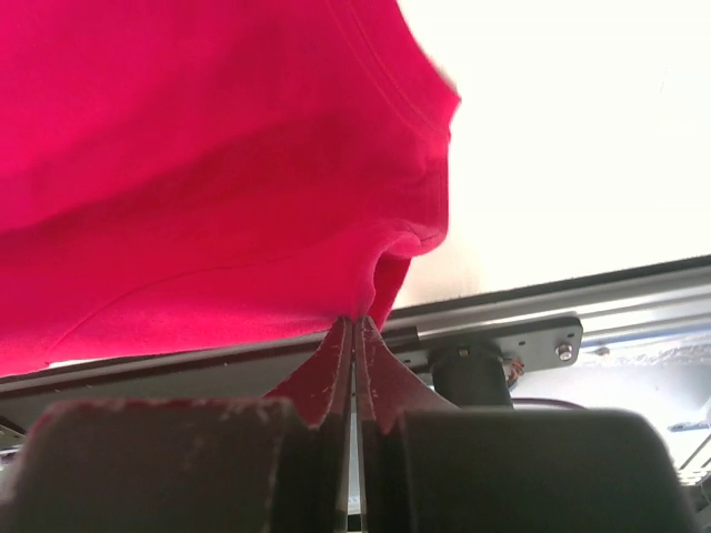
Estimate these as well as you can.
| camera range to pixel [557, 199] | 268 millimeters |
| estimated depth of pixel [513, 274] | 321 millimeters |
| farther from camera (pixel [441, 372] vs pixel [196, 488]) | pixel [441, 372] |
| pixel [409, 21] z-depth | 191 millimeters |
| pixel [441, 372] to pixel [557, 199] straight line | 174 millimeters |
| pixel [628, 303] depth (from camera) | 348 millimeters |
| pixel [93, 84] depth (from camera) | 198 millimeters |
